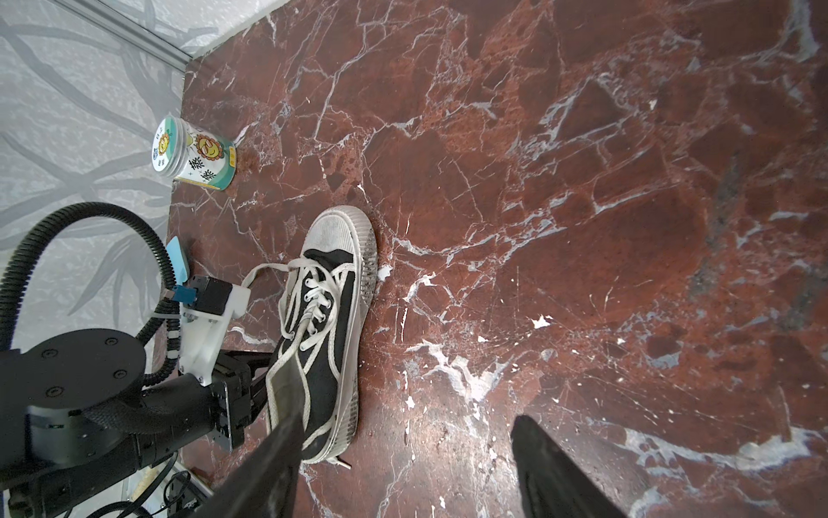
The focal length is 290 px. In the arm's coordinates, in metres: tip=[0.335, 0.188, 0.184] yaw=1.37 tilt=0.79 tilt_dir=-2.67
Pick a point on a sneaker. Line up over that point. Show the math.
Sneaker: at (332, 277)
Where the gripper would land: (513, 348)
Gap right in the picture ≈ -0.160 m
Gap up in the picture ≈ 0.059 m
Picture right, in the arm's axes = (cos(yaw), sin(yaw)) = (cos(1.37), sin(1.37)) = (0.199, 0.980)
Picture up, in the arm's axes = (-sin(yaw), cos(yaw)) = (-0.980, 0.199)
Move = gap right · picture right + gap up · picture up = -0.160 · (0.199, 0.980) + 0.059 · (-0.980, 0.199) = (-0.090, -0.145) m
Goal = tip + move = (0.335, 0.188) + (-0.090, -0.145) = (0.245, 0.043) m
Distance to move = √((-0.090)² + (-0.145)²) = 0.171 m
Lined up to begin with (within 0.02 m)? 0.171 ≥ 0.02, so no
